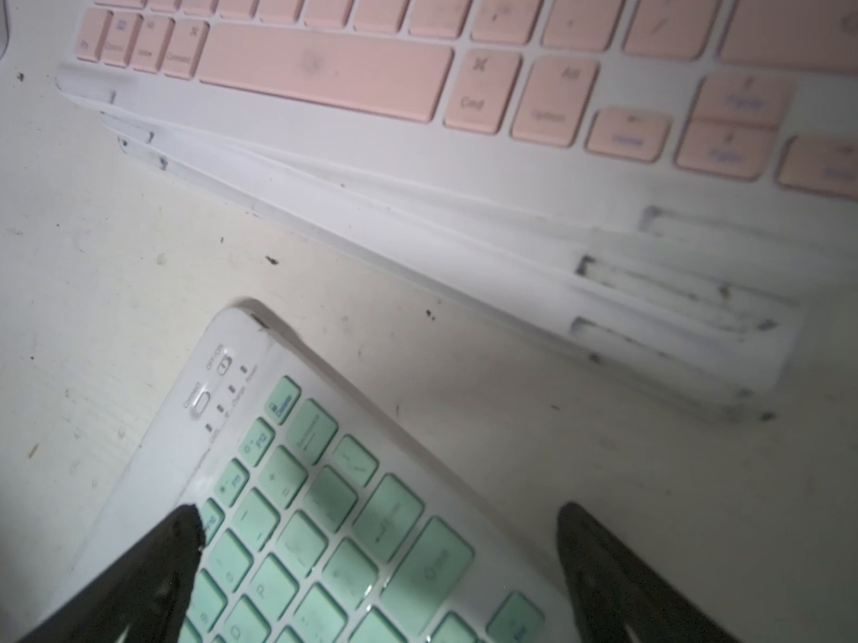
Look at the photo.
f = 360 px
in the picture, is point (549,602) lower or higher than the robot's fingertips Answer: lower
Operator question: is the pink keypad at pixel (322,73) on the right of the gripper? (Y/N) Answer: N
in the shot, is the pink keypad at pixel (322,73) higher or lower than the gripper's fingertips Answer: higher
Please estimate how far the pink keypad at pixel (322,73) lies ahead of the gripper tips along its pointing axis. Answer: 6 cm
